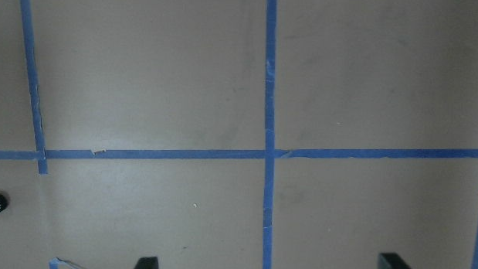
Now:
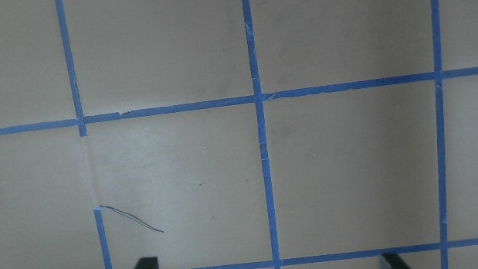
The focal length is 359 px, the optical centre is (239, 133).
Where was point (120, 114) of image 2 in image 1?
[93, 152]
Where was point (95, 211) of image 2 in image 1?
[50, 265]
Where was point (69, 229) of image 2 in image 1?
out of view
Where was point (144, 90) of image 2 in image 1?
[126, 126]
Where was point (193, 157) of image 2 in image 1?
[179, 215]
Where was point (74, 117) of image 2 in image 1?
[33, 149]
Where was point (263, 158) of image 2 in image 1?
[266, 226]
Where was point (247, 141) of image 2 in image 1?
[249, 203]
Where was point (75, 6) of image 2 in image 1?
[45, 8]
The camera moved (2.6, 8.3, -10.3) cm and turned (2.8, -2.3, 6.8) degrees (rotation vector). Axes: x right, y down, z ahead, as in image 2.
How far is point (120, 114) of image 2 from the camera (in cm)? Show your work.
In image 1: (93, 152)
Lens distortion: small
Corrected for the turn = (93, 152) rotated by (-2.8, 2.3, -6.8) degrees = (113, 185)
Shift in y = 185 - 114 = 71 px
Pixels from centre = 185 - 133 = 52 px
Depth = (focal length * move down - pixels from centre * move ahead) / shift = (359 * 8.3 - 52 * (-10.3)) / 71 = (2979.7 - (-535.6)) / 71 = 3515.3 / 71 = 49.5 cm
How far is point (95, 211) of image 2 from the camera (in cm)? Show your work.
In image 1: (50, 265)
Lens distortion: small
Corrected for the turn = (50, 265) rotated by (-2.8, 2.3, -6.8) degrees = (82, 303)
Shift in y = 303 - 211 = 92 px
Pixels from centre = 303 - 133 = 170 px
Depth = (focal length * move down - pixels from centre * move ahead) / shift = (359 * 8.3 - 170 * (-10.3)) / 92 = (2979.7 - (-1751)) / 92 = 4730.7 / 92 = 51.4 cm
